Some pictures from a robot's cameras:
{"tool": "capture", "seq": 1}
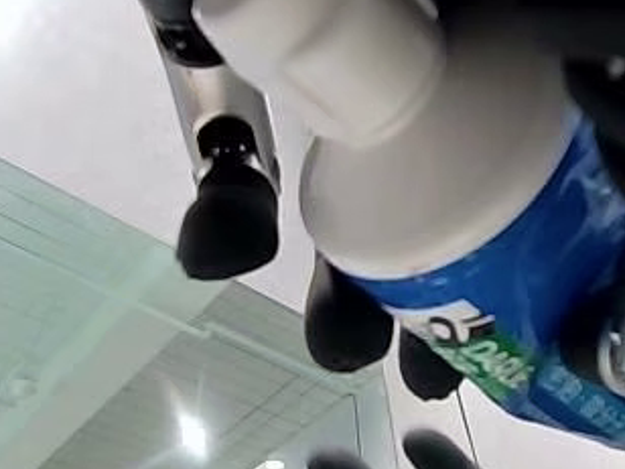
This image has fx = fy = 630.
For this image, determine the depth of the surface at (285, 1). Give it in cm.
6.9 centimetres
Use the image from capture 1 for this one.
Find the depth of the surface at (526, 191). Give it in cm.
8.3 centimetres
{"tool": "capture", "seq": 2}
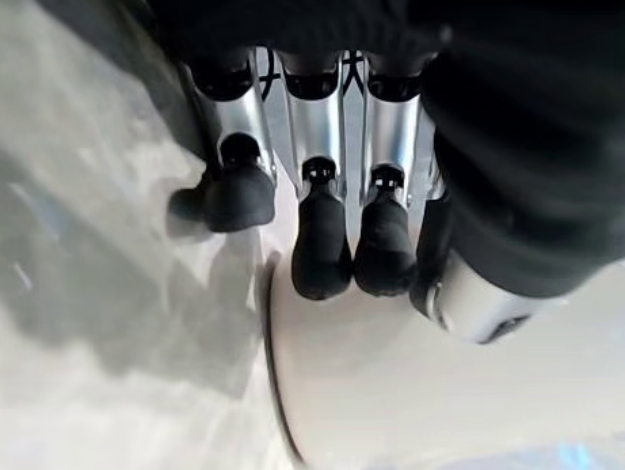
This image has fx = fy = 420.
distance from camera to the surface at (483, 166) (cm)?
6.4 centimetres
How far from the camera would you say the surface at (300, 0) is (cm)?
6.8 centimetres
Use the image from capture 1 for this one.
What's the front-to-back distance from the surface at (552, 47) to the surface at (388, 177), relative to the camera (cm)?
3.2 centimetres
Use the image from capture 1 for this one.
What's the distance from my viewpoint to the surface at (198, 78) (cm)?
14.5 centimetres
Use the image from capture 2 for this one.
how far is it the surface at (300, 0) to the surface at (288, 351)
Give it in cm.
10.9 centimetres
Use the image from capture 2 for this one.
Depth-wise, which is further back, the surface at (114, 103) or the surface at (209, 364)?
the surface at (209, 364)
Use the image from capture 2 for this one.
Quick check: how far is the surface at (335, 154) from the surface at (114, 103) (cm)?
8.3 centimetres
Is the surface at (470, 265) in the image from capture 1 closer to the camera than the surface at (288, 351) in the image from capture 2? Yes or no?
yes
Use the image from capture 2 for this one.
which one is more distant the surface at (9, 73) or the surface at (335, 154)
the surface at (335, 154)
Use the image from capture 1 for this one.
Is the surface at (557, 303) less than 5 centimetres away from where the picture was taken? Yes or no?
no
